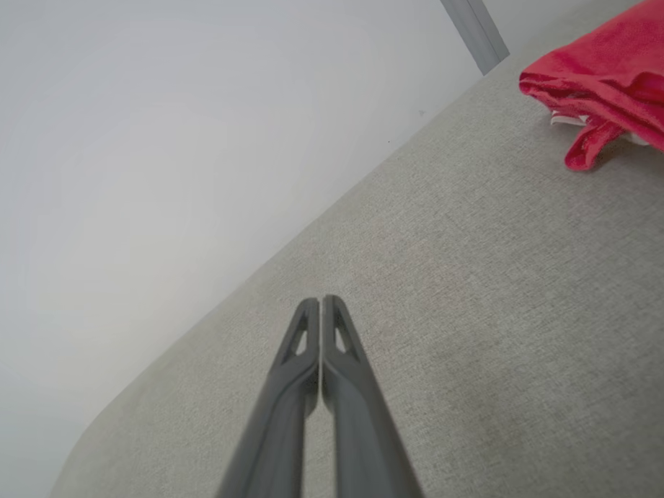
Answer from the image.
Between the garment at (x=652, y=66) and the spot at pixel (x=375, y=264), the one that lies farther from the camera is the spot at pixel (x=375, y=264).
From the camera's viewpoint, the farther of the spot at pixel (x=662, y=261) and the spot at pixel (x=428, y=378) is the spot at pixel (x=428, y=378).
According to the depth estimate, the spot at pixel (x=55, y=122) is 44.7 centimetres from the camera.
